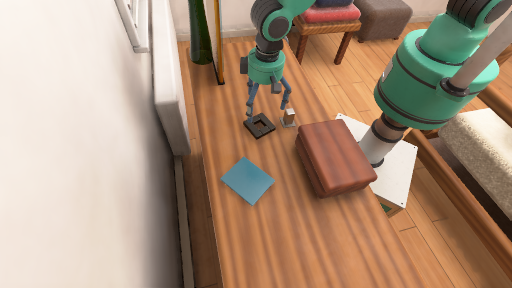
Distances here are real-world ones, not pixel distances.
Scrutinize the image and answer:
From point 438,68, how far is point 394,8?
2294 millimetres

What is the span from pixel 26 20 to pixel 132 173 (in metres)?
0.496

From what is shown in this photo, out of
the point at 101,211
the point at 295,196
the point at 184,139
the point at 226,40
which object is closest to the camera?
the point at 101,211

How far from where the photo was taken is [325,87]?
7.579ft

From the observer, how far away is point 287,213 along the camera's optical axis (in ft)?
2.242

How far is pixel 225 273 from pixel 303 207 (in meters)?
0.273

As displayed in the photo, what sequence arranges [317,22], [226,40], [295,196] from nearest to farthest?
1. [295,196]
2. [317,22]
3. [226,40]

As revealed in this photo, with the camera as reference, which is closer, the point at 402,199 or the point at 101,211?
the point at 101,211

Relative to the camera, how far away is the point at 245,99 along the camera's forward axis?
0.938m

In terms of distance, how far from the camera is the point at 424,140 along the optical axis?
1.607 m

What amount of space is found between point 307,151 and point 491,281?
63.00 inches

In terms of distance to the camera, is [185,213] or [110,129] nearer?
[110,129]

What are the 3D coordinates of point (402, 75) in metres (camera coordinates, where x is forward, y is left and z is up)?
(0.935, -0.569, 0.266)

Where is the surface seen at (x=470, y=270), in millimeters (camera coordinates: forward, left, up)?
(1433, -1278, -754)

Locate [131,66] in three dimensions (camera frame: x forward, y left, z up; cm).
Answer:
(101.7, 52.6, 32.8)

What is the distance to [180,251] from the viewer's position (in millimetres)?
1385

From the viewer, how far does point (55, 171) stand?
39.7 cm

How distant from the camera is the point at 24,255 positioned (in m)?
0.307

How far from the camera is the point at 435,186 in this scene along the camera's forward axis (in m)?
1.754

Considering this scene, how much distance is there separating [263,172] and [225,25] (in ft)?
7.681

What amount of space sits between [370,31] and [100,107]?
290.5 centimetres

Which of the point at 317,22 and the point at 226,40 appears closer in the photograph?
the point at 317,22

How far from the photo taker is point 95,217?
500 mm
